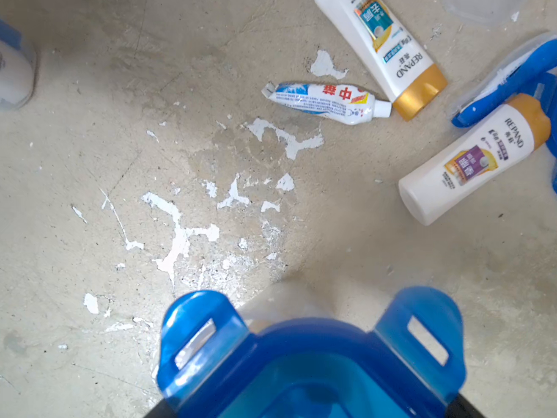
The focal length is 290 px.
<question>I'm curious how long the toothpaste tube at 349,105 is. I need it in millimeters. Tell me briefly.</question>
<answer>My estimate is 90mm.</answer>
